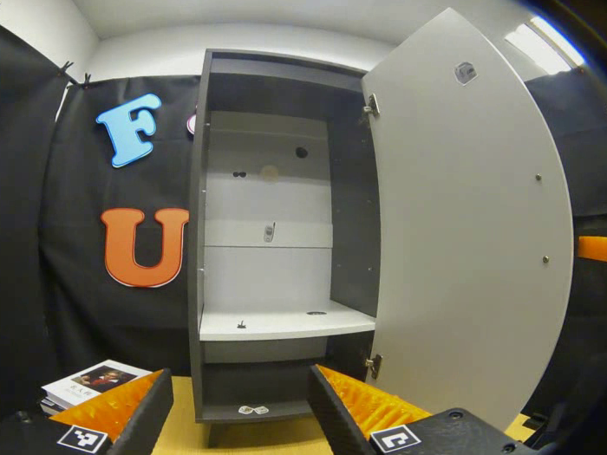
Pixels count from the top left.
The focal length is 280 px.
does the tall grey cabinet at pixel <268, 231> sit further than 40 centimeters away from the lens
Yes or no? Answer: Yes
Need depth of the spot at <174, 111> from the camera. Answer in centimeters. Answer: 85.9
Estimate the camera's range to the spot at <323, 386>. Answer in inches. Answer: 4.6
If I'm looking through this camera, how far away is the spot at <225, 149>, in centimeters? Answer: 66.4
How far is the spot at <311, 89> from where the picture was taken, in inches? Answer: 21.9
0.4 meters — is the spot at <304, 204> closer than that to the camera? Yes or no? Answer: No
